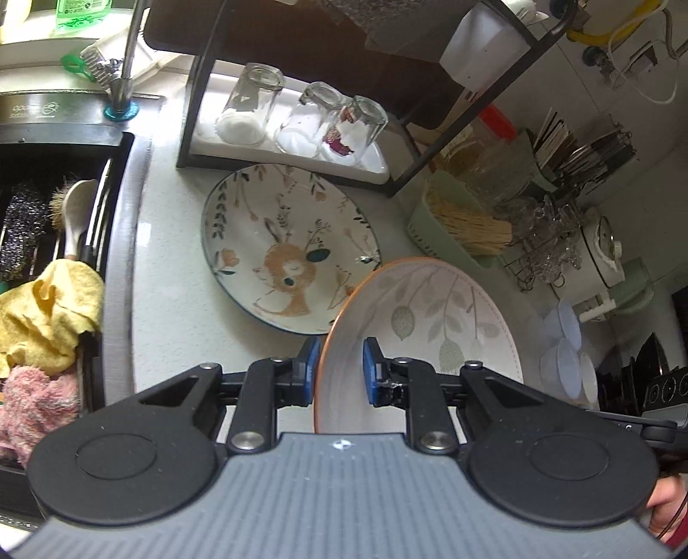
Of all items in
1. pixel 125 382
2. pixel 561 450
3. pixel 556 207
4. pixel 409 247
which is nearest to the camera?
pixel 561 450

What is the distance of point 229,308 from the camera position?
26.6cm

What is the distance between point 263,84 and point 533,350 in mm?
596

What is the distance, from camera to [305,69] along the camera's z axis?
1.041ft

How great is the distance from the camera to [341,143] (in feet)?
1.30

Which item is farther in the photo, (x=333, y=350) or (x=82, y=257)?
(x=82, y=257)

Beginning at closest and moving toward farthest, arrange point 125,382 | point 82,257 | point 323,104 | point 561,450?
1. point 561,450
2. point 125,382
3. point 82,257
4. point 323,104

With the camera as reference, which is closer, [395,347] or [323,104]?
[395,347]

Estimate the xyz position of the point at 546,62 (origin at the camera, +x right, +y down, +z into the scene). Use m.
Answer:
(0.380, -0.388, 0.417)

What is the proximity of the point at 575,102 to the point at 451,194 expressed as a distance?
452mm

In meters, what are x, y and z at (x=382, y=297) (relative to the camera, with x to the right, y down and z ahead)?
(0.023, 0.016, 0.186)

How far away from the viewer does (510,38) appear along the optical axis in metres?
0.24

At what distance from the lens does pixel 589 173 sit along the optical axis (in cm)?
64.8

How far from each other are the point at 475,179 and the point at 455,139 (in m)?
0.10

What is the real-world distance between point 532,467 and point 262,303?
0.833 ft

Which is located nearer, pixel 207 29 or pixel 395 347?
pixel 395 347

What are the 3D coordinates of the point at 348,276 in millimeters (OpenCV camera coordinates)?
(6, 6, 340)

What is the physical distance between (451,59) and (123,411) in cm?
38.3

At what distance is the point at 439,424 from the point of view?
0.07 m

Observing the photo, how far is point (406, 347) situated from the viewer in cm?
21.0

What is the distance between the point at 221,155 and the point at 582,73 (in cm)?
70.1

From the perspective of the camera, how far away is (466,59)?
27.1 cm

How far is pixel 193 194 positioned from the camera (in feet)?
0.96
